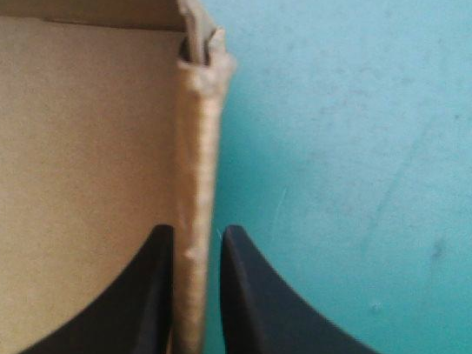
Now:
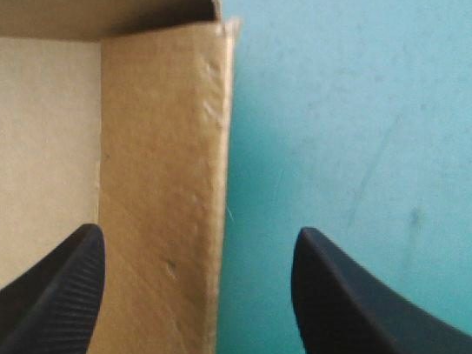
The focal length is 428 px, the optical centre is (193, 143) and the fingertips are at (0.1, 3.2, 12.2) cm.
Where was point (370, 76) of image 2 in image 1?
[397, 76]
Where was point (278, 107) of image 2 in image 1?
[284, 112]
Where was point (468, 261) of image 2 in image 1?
out of view
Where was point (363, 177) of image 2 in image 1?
[381, 201]
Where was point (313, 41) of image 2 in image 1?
[331, 29]
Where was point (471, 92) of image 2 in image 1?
out of view
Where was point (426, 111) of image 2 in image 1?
[460, 122]
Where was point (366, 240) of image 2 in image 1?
[380, 275]
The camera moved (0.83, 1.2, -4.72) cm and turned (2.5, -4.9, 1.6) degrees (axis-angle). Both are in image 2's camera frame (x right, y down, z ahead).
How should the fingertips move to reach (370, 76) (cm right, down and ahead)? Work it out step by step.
In image 1: (397, 76)
Lens distortion: small
Corrected for the turn = (397, 76) rotated by (-2.5, 4.9, -1.6) degrees = (441, 86)
Disparity in x = 441 - 370 = 71 px
Pixels from centre = 441 - 193 = 248 px
Depth = (focal length * move right - pixels from centre * move ahead) / disparity = (428 * 0.83 - 248 * (-4.72)) / 71 = (355.24 - (-1170.56)) / 71 = 1525.8 / 71 = 21.5 cm
Right of the camera = (x - centre x) * depth / focal length = (370 - 193) * 21.5 / 428 = 8.9 cm
Down from the camera = (y - centre y) * depth / focal length = (76 - 143) * 21.5 / 428 = -3.4 cm
From the fingertips = (right, down, depth) - fingertips = (8.9, -3.4, 21.5) - (0.1, 3.2, 12.2) = (8.8, -6.6, 9.3) cm
Between the fingers? no
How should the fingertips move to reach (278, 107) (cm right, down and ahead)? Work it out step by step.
In image 1: (284, 112)
Lens distortion: small
Corrected for the turn = (284, 112) rotated by (-2.5, 4.9, -1.6) degrees = (322, 127)
Disparity in x = 322 - 278 = 44 px
Pixels from centre = 322 - 193 = 129 px
Depth = (focal length * move right - pixels from centre * move ahead) / disparity = (428 * 0.83 - 129 * (-4.72)) / 44 = (355.24 - (-608.88)) / 44 = 964.12 / 44 = 21.9 cm
Right of the camera = (x - centre x) * depth / focal length = (278 - 193) * 21.9 / 428 = 4.3 cm
Down from the camera = (y - centre y) * depth / focal length = (107 - 143) * 21.9 / 428 = -1.8 cm
From the fingertips = (right, down, depth) - fingertips = (4.3, -1.8, 21.9) - (0.1, 3.2, 12.2) = (4.2, -5.0, 9.7) cm
Between the fingers? no
